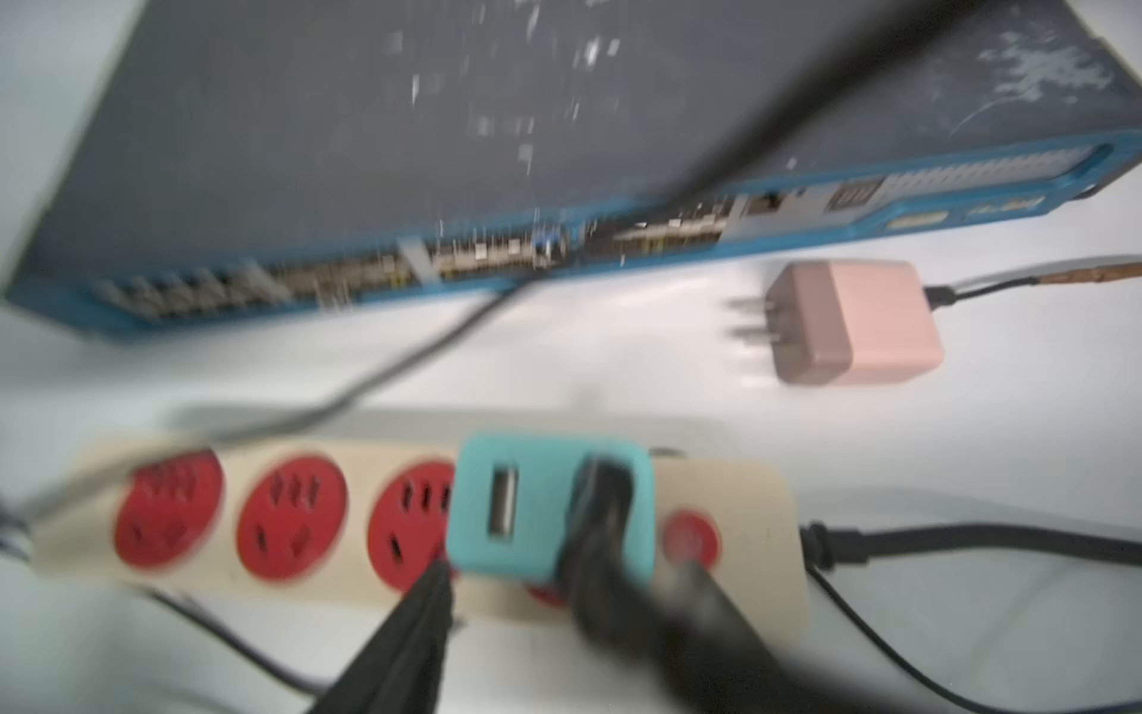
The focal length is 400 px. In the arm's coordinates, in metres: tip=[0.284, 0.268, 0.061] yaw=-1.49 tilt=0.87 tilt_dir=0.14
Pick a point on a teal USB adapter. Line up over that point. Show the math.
Teal USB adapter: pixel (551, 501)
Spot straight below the gripper: (563, 580)
Offset right in the image ≈ -0.001 m
Offset up in the image ≈ 0.014 m
Image right, in the arm's axes = (cos(yaw), sin(yaw)) = (cos(-1.49), sin(-1.49)) = (0.081, -0.997)
Image up, in the arm's axes = (-sin(yaw), cos(yaw)) = (0.997, 0.081)
Move = offset right × image right + offset up × image up = -0.001 × (0.081, -0.997) + 0.014 × (0.997, 0.081) = (0.014, 0.002) m
Target = tip + move = (0.284, 0.268) + (0.014, 0.002) = (0.298, 0.270) m
Length of the move = √(0.014² + 0.002²) = 0.014 m
Lined up already (within 0.02 m)? 0.014 < 0.02, so yes
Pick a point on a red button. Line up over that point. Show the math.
Red button: pixel (688, 539)
Spot straight below the gripper: (563, 580)
Offset right in the image ≈ 0.035 m
Offset up in the image ≈ 0.008 m
Image right, in the arm's axes = (cos(yaw), sin(yaw)) = (cos(-1.49), sin(-1.49)) = (0.081, -0.997)
Image up, in the arm's axes = (-sin(yaw), cos(yaw)) = (0.997, 0.081)
Move = offset right × image right + offset up × image up = 0.035 × (0.081, -0.997) + 0.008 × (0.997, 0.081) = (0.011, -0.034) m
Target = tip + move = (0.284, 0.268) + (0.011, -0.034) = (0.295, 0.234) m
Length of the move = √(0.011² + (-0.034)²) = 0.036 m
Lined up already (within 0.02 m)? 0.036 ≥ 0.02, so no
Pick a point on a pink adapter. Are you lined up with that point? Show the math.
Pink adapter: pixel (857, 322)
Spot straight below the gripper: (563, 580)
Offset right in the image ≈ 0.101 m
Offset up in the image ≈ 0.073 m
Image right, in the arm's axes = (cos(yaw), sin(yaw)) = (cos(-1.49), sin(-1.49)) = (0.081, -0.997)
Image up, in the arm's axes = (-sin(yaw), cos(yaw)) = (0.997, 0.081)
Move = offset right × image right + offset up × image up = 0.101 × (0.081, -0.997) + 0.073 × (0.997, 0.081) = (0.081, -0.095) m
Target = tip + move = (0.284, 0.268) + (0.081, -0.095) = (0.365, 0.173) m
Length of the move = √(0.081² + (-0.095)²) = 0.125 m
Lined up (within 0.02 m)? 0.125 ≥ 0.02, so no
